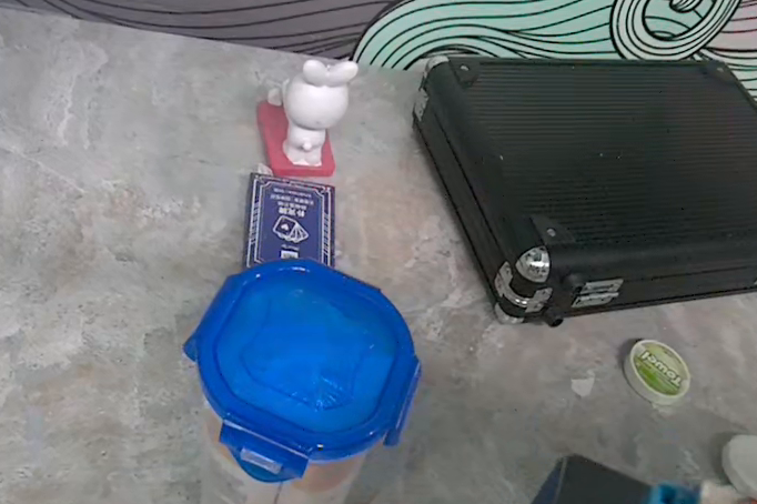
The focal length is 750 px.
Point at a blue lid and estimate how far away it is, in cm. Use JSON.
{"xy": [303, 353], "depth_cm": 28.8}
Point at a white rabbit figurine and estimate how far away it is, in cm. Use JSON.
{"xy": [319, 93], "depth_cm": 51.0}
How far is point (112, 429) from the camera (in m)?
0.405
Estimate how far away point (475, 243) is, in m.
0.518
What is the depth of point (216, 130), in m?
0.547
